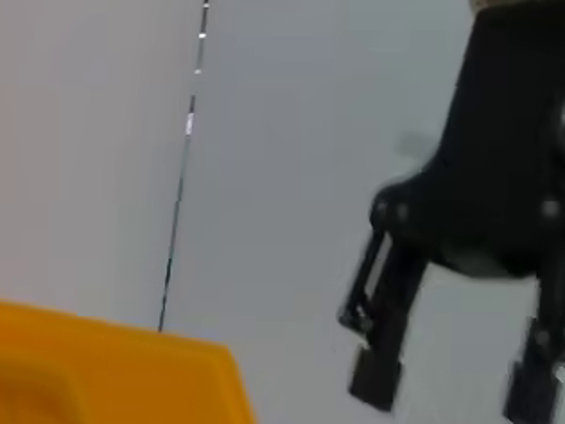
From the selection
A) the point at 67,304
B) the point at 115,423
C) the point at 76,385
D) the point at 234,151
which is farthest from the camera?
the point at 234,151

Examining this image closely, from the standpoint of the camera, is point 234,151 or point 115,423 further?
point 234,151

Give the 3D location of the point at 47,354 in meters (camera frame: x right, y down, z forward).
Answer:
(-0.124, 0.076, 0.579)

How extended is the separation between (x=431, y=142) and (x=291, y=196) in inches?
4.86

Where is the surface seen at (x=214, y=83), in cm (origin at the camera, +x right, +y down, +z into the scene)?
(-5.7, -10.7, 92.9)

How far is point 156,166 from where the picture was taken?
901mm

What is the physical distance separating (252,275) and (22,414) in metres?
0.479

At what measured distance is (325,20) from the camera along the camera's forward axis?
89.7cm

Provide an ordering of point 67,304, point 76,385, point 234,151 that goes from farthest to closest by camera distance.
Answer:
1. point 234,151
2. point 67,304
3. point 76,385

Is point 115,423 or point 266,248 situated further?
point 266,248

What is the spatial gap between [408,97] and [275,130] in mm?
114

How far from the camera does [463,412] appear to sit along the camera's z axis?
837mm

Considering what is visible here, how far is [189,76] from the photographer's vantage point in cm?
93.0

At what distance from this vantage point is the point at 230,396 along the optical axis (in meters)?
0.540

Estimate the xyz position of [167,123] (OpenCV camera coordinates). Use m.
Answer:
(-0.094, -0.072, 0.907)

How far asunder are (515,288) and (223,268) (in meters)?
0.244

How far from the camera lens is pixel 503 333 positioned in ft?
2.728

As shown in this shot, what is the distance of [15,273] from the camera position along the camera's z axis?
755 millimetres

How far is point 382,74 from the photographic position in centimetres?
87.8

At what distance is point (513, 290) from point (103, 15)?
36.7 centimetres

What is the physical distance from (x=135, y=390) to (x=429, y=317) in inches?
13.82

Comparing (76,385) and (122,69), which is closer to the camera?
(76,385)

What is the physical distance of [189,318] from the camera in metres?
0.925
